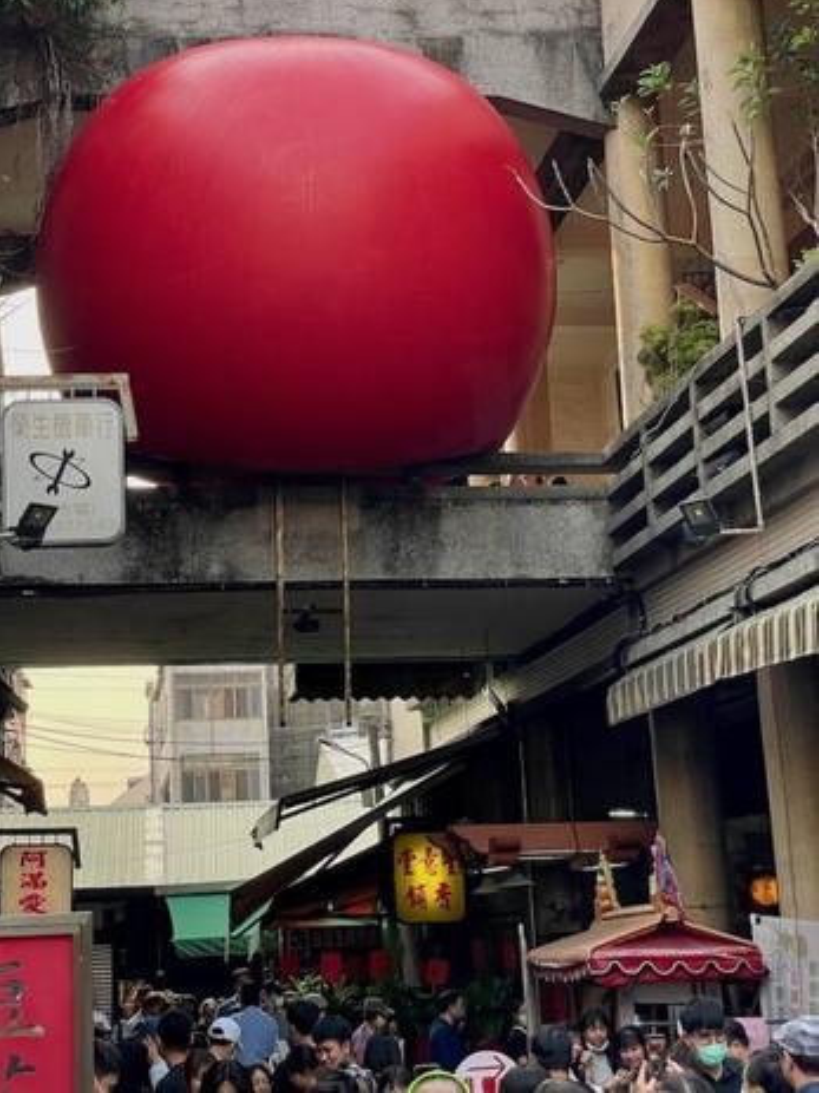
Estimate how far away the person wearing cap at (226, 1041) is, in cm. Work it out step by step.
Endpoints: (223, 1016), (223, 1061)
Actual size ≈ 27.6 cm
Size in pixels = 1061 - 1016 = 45 px
Focal length ≈ 1790 px
Distance from the camera = focal length * actual size / size in pixels = 1790 * 27.6 / 45 = 1097.9 cm
